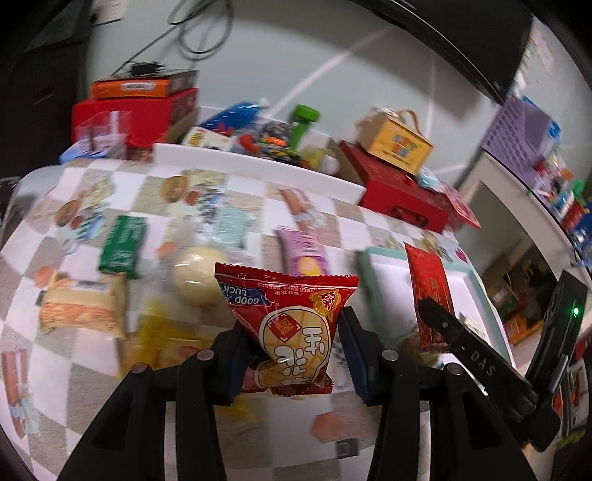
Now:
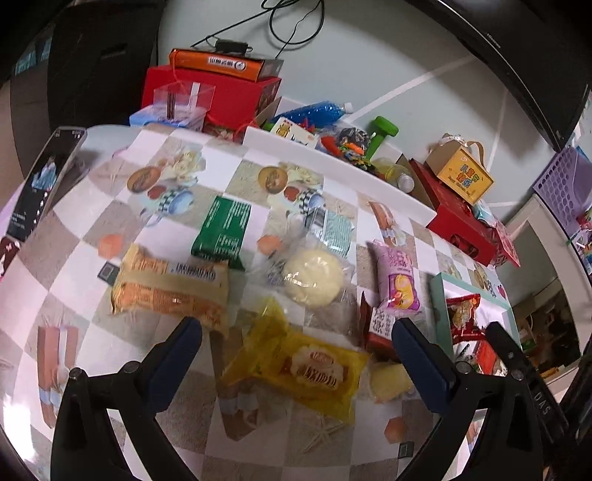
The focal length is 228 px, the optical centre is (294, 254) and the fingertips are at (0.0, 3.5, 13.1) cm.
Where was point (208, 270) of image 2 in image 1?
[103, 283]
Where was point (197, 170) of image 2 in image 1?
[108, 195]
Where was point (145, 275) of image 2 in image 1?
[57, 294]
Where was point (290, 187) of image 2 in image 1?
[192, 192]
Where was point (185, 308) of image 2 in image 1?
[86, 317]
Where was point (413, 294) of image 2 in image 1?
[323, 274]
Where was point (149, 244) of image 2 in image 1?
[69, 269]
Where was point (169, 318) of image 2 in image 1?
[85, 330]
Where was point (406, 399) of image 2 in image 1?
[336, 392]
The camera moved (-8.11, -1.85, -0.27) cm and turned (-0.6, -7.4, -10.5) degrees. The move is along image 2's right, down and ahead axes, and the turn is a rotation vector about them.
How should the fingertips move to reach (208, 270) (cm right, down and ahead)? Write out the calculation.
Match in image 1: (103, 283)
Lens distortion: too large to triangulate
Depth ≈ 16.3 cm
Right of the camera ≈ -6.5 cm
Down from the camera ≈ 1.2 cm
Offset = (right, down, depth) - fingertips = (-6.5, 1.2, 16.3) - (0.0, 3.5, 13.1) = (-6.5, -2.3, 3.2) cm
Between the fingers? no
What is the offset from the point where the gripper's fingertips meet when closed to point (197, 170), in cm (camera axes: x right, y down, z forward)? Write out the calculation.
Match in image 1: (108, 195)
Lens distortion: too large to triangulate
Depth ≈ 26.0 cm
Right of the camera ≈ -12.6 cm
Down from the camera ≈ -10.9 cm
Offset = (right, down, depth) - fingertips = (-12.6, -10.9, 26.0) - (0.0, 3.5, 13.1) = (-12.6, -14.4, 12.9) cm
Between the fingers? no
